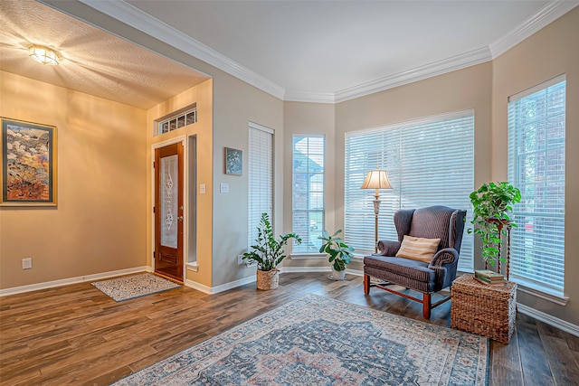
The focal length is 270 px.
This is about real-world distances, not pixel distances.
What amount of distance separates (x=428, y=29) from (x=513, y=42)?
3.20 feet

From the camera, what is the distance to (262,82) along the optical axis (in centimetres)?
409

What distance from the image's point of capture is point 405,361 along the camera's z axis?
6.45 ft

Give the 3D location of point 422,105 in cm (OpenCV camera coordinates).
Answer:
(183, -121, 378)

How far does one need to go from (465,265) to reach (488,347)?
4.82 ft

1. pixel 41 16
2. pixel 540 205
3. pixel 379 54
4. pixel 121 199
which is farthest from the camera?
pixel 121 199

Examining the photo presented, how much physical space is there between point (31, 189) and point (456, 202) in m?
5.44

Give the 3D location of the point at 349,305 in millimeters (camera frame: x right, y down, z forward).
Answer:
(659, 1239, 2996)

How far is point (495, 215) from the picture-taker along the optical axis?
276 centimetres

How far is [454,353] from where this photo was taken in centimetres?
207

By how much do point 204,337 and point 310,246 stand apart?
252cm

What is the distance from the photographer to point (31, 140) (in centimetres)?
349

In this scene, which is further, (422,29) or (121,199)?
(121,199)

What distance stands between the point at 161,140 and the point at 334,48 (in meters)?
2.91

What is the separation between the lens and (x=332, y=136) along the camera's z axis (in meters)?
4.62

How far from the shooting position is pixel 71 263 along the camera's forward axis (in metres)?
3.79

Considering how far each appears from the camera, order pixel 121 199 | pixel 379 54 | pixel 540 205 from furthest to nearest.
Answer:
pixel 121 199
pixel 379 54
pixel 540 205

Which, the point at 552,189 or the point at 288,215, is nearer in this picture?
the point at 552,189

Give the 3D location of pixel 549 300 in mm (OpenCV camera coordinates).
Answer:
(2467, 1021, 2594)

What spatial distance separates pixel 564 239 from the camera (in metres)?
2.50

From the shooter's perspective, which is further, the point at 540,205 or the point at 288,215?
the point at 288,215

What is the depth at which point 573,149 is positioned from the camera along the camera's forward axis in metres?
2.44

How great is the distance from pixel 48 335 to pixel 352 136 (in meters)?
4.33
